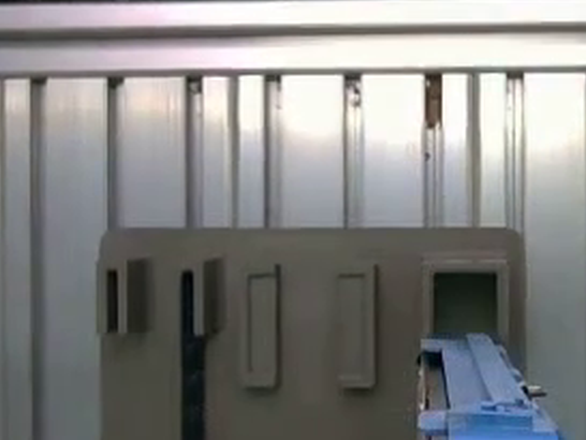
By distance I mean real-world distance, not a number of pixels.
The distance separating point (x=116, y=254) and point (x=484, y=426) is roughly 12.8 inches.
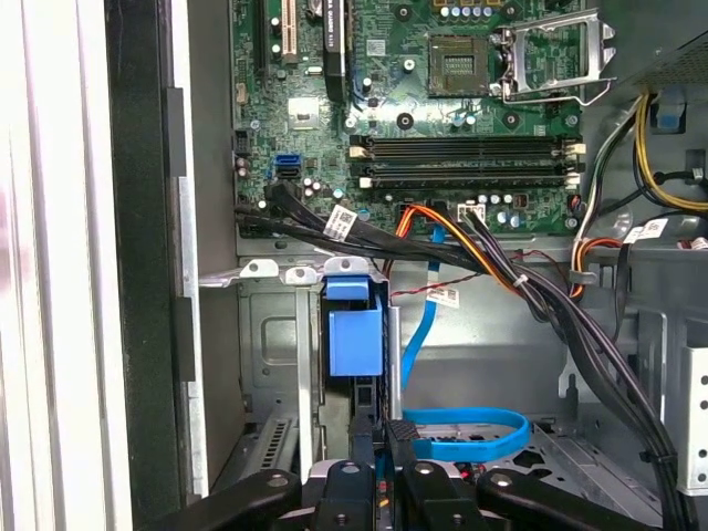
The distance separating point (x=278, y=202) and point (x=54, y=114) is roughly 5.0 inches.
